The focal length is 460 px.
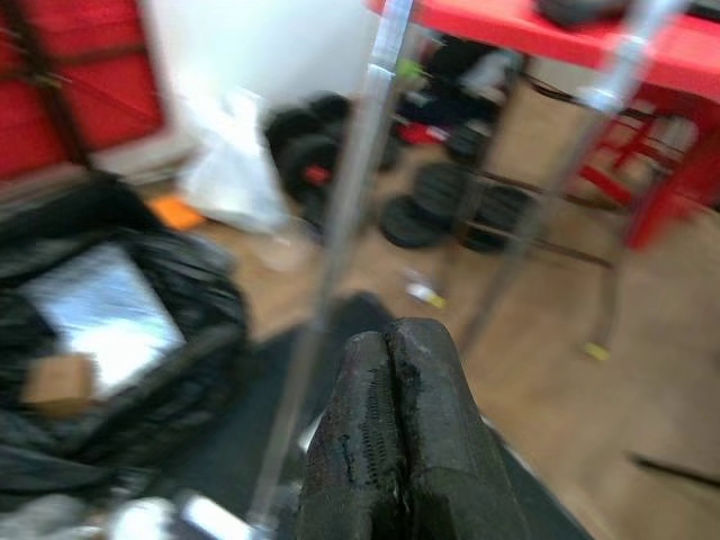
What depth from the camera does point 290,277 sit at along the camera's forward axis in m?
1.087

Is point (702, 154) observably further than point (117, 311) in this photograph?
Yes

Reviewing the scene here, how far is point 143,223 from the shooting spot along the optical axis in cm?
84.6

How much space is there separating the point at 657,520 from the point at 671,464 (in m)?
0.127

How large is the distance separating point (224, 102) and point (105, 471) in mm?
846

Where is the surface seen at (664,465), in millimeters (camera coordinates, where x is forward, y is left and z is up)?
(868, -568, -379)

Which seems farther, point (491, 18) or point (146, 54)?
point (146, 54)

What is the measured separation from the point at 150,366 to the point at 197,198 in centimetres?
48.7

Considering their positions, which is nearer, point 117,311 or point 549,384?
point 117,311

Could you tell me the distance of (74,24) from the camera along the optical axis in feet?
2.812

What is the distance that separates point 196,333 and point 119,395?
16.1 centimetres

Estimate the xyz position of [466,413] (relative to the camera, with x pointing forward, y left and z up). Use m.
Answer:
(0.071, -0.016, -0.023)

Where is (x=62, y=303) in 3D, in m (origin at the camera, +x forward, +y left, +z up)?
(0.749, 0.504, -0.060)

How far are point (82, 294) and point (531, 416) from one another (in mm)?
880

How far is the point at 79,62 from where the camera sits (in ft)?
2.937

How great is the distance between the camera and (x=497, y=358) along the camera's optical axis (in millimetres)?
1026

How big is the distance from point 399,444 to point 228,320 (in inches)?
29.60

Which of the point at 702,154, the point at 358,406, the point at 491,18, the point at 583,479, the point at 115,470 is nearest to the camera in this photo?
the point at 358,406

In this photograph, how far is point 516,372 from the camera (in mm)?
1009

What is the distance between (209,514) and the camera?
728mm

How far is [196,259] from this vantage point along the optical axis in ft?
2.658

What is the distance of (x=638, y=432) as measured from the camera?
3.140ft

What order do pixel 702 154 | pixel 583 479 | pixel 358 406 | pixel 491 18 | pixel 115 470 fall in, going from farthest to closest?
pixel 702 154 > pixel 583 479 > pixel 115 470 > pixel 491 18 > pixel 358 406
